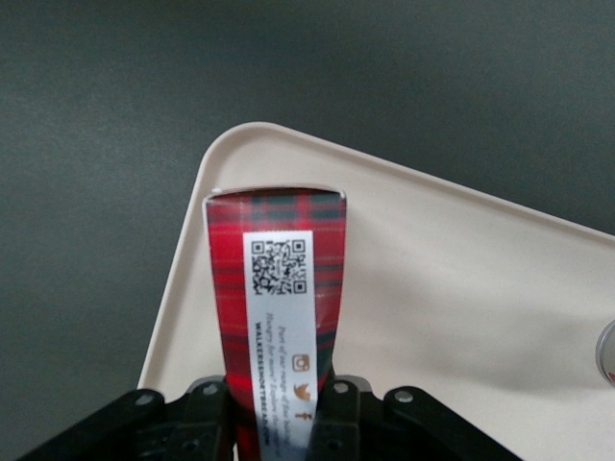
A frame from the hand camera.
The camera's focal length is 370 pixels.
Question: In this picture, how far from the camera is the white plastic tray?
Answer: Around 24.3 centimetres.

